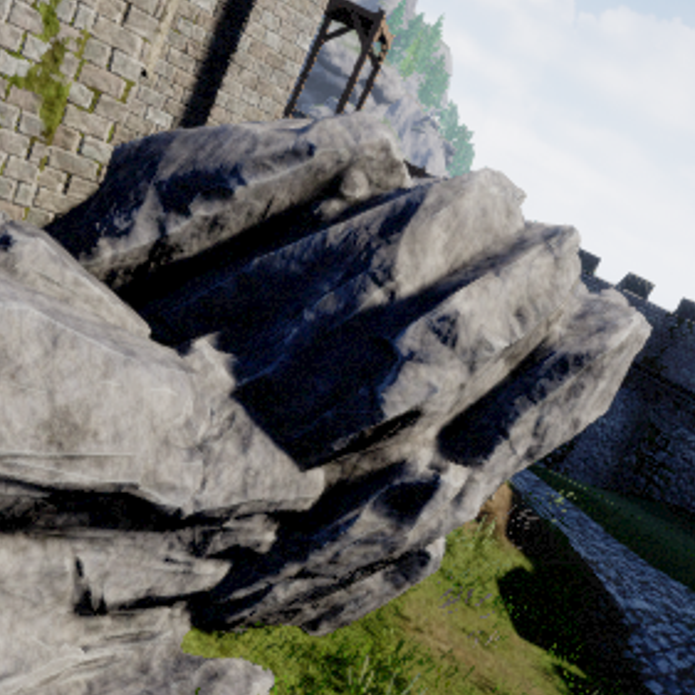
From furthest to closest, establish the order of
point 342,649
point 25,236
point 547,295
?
point 342,649, point 547,295, point 25,236

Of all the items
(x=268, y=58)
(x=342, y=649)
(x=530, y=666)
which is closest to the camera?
(x=342, y=649)

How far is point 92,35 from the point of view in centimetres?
683

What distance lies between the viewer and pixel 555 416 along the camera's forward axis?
7.96 m

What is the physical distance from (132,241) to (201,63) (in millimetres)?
4278

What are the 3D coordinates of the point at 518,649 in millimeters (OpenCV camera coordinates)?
(2800, 4960, 12498)

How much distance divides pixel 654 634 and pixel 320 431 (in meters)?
11.7

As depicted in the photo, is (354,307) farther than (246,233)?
No

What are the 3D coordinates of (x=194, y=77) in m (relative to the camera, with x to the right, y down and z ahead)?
(-1.95, -3.40, 10.51)

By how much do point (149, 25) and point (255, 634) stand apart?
6.08m

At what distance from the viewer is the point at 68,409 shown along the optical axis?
4.95 m

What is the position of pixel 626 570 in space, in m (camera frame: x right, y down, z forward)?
(6.79, 5.45, 18.66)

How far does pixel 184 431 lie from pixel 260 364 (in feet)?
3.85

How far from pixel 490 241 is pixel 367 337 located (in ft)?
5.66

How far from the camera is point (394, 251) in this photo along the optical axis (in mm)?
7388

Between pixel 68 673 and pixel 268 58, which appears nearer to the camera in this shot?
pixel 68 673

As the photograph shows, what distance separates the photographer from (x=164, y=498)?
561cm

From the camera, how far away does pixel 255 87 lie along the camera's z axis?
10.8 metres

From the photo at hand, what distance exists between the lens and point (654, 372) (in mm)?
34315

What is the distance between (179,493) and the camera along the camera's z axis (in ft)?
18.7

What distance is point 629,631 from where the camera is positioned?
14912 millimetres

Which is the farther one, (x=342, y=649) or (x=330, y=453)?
(x=342, y=649)

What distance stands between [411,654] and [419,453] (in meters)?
3.72
